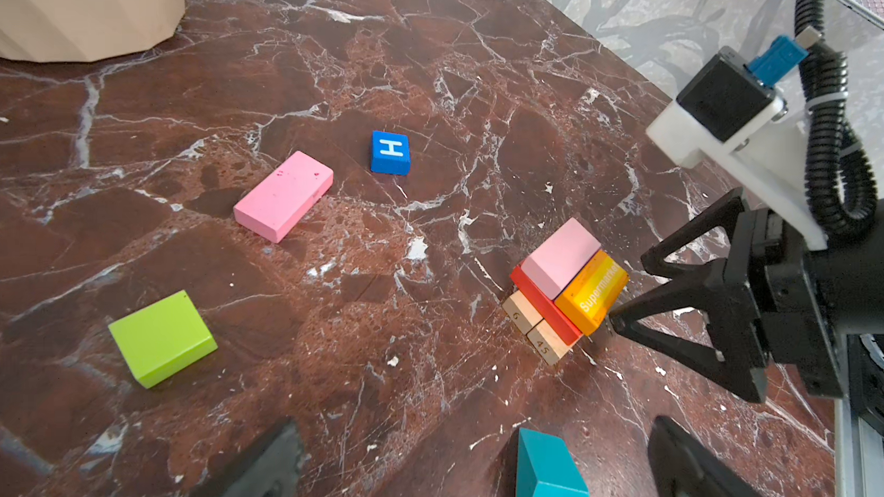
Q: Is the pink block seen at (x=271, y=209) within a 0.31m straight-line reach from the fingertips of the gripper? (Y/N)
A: Y.
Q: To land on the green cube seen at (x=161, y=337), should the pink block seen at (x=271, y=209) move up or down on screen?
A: down
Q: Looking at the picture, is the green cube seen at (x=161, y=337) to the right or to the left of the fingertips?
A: left
